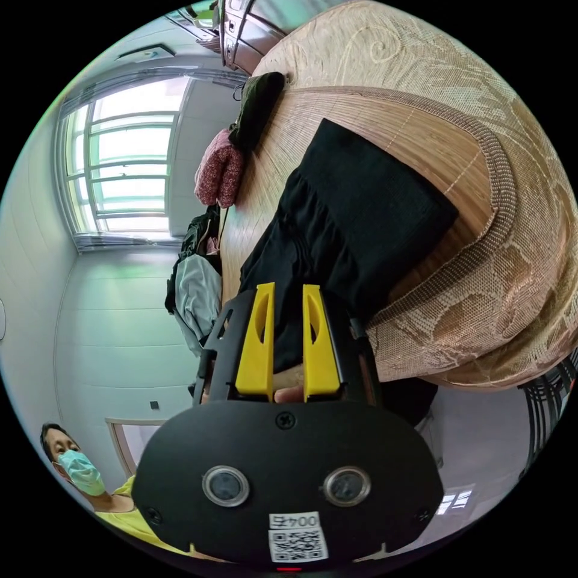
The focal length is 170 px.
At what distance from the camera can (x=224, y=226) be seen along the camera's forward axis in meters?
0.79

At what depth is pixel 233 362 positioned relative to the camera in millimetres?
67

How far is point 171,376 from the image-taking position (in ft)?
5.56

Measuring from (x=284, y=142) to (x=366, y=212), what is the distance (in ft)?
1.01

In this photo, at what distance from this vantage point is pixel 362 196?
0.10 meters

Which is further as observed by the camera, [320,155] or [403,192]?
[320,155]

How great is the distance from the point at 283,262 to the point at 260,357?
15.9 centimetres

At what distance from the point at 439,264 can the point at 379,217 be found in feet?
0.16

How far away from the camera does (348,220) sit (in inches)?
4.56

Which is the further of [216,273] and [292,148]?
[216,273]

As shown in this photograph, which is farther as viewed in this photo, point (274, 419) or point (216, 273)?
point (216, 273)

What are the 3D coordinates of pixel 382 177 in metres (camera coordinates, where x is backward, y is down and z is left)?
(-0.083, -0.074, -0.059)

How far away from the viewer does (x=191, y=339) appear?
967 mm

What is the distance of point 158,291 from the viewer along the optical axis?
210.1cm

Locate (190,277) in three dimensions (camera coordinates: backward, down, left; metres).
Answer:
(-0.878, -0.093, 0.586)

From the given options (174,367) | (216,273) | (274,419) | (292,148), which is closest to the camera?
(274,419)

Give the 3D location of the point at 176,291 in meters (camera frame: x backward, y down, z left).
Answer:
(-0.962, -0.014, 0.759)

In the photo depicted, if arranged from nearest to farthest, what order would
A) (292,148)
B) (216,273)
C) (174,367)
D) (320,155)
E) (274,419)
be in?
(274,419), (320,155), (292,148), (216,273), (174,367)

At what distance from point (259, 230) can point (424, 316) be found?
1.161 feet

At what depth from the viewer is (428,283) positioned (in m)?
0.09

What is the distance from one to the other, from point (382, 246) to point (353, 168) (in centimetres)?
6.7

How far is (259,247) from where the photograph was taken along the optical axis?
0.30 metres

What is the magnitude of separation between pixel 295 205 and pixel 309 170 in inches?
1.98
